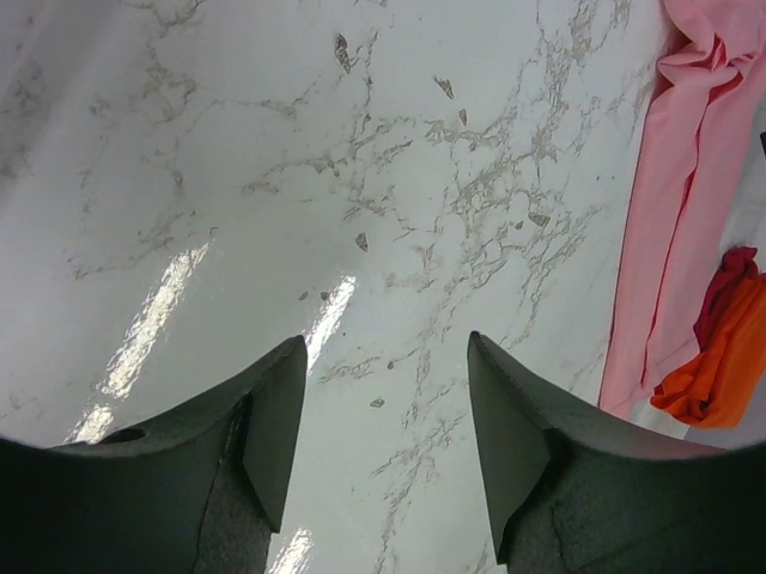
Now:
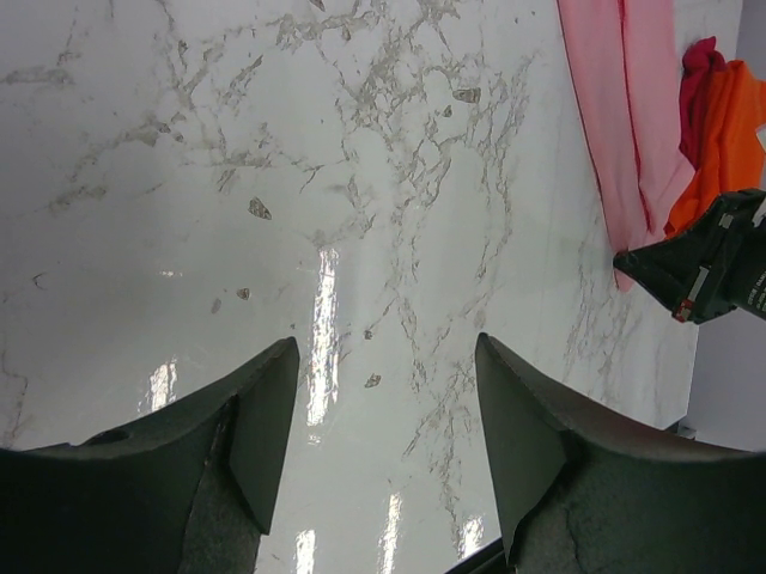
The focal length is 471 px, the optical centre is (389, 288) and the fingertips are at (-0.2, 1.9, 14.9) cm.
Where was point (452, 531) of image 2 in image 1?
[378, 560]
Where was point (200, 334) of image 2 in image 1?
[285, 311]
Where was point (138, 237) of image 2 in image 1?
[281, 228]
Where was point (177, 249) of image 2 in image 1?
[300, 246]
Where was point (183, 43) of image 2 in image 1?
[369, 116]
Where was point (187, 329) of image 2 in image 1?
[279, 304]
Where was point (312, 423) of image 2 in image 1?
[322, 414]
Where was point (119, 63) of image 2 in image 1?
[325, 115]
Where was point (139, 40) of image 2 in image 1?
[344, 105]
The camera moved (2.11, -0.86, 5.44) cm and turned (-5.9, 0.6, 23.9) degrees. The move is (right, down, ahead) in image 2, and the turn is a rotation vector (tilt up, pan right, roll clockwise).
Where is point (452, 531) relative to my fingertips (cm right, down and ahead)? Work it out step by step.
In image 1: (378, 560)
Lens distortion: small
With the camera's turn undone = (378, 560) rotated by (5.9, -0.6, -23.9) degrees = (470, 483)
Disparity in y = 483 - 531 = -48 px
Pixels from centre = 483 - 288 = 195 px
Depth = (focal length · move down - pixels from centre · move ahead) / disparity = (471 · (-0.86) - 195 · 5.44) / (-48) = (-405.06 - 1060.8) / (-48) = -1465.86 / (-48) = 30.5 cm
Right of the camera ≈ 4.1 cm
Down from the camera ≈ 16.0 cm
Offset = (right, down, depth) - fingertips = (4.1, 16.0, 30.5) - (-0.2, 1.9, 14.9) = (4.3, 14.1, 15.6) cm
Would the fingertips close on that exact spot? no
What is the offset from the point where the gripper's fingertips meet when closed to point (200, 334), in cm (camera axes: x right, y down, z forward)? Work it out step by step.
In image 1: (285, 311)
Lens distortion: small
With the camera's turn undone = (285, 311) rotated by (5.9, -0.6, -23.9) degrees = (289, 305)
Disparity in x = 289 - 200 = 89 px
Pixels from centre = 289 - 389 = -100 px
Depth = (focal length · move right - pixels from centre · move ahead) / disparity = (471 · 2.11 - (-100) · 5.44) / 89 = (993.81 - (-544)) / 89 = 1537.81 / 89 = 17.3 cm
Right of the camera = (x - centre x) · depth / focal length = (200 - 389) · 17.3 / 471 = -6.9 cm
Down from the camera = (y - centre y) · depth / focal length = (334 - 288) · 17.3 / 471 = 1.7 cm
Offset = (right, down, depth) - fingertips = (-6.9, 1.7, 17.3) - (-0.2, 1.9, 14.9) = (-6.7, -0.2, 2.4) cm
Would the fingertips close on that exact spot? no
